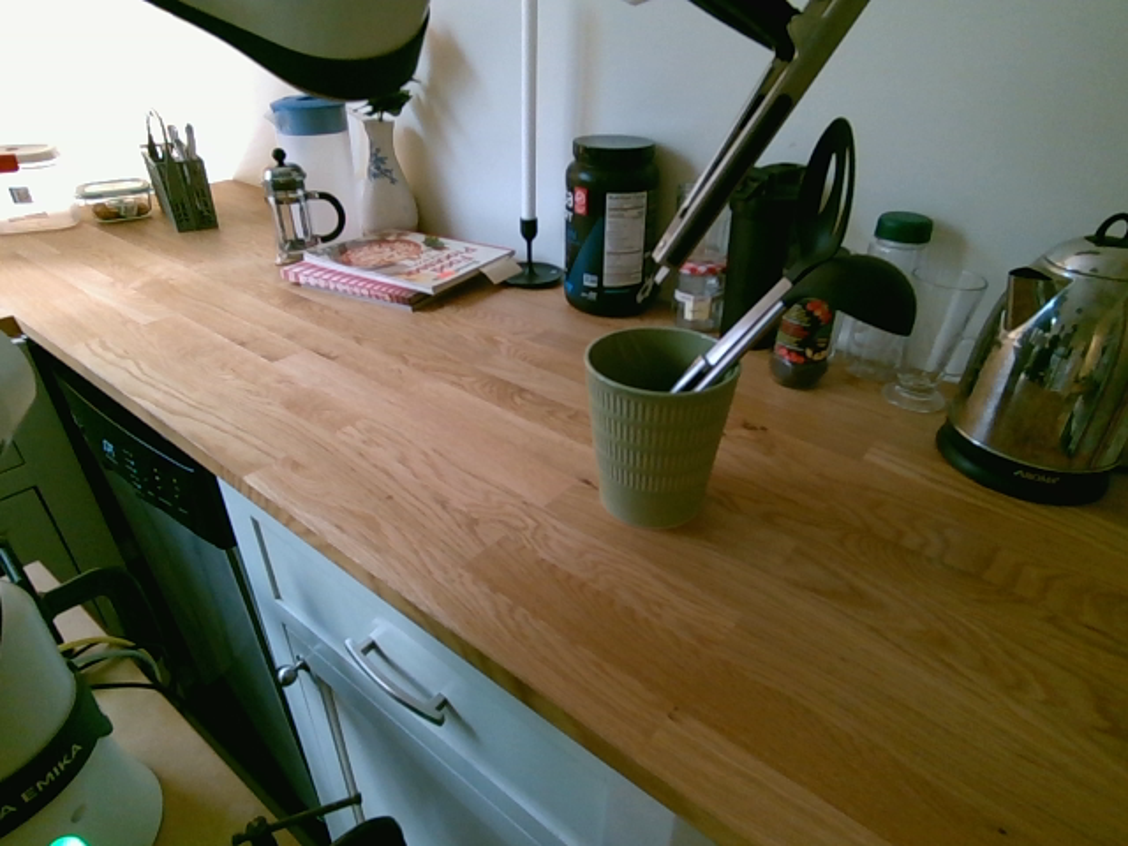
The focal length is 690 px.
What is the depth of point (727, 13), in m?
0.438
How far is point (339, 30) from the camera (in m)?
0.333
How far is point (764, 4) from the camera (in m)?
0.434
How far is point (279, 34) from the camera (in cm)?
33.1
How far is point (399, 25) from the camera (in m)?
0.345
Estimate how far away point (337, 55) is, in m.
0.340
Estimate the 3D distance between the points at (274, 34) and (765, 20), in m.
0.297
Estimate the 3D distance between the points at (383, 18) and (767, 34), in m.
0.250
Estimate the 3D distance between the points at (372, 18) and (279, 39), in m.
0.046
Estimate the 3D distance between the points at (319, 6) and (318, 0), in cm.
0.2
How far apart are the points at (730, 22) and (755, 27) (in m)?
0.022
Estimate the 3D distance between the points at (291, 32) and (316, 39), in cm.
1.1
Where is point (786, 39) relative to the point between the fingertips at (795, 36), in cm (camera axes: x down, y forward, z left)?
0.7, -0.8, 0.8
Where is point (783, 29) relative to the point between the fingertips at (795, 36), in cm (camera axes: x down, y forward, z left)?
0.2, -1.2, 1.2
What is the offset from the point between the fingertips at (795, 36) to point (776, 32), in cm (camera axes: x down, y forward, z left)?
0.5, -1.3, 1.7
